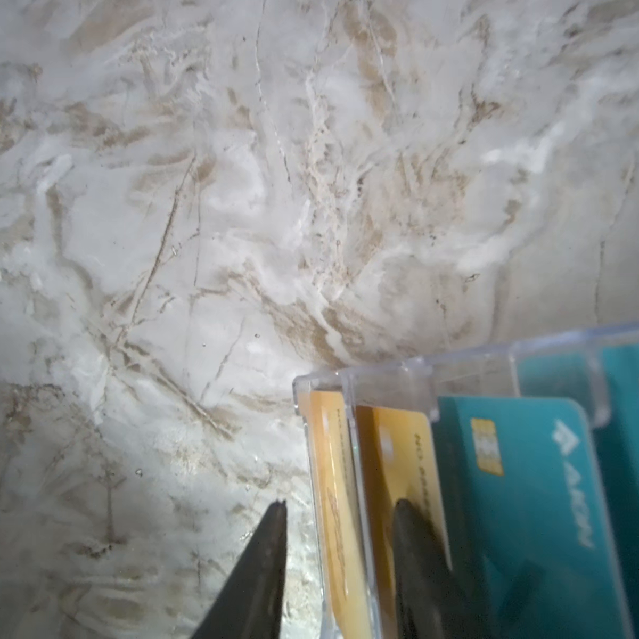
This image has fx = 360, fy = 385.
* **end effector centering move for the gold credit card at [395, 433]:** 16 mm right, 15 mm up
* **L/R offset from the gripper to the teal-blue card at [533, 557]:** 38 mm right
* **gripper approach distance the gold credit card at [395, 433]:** 14 mm
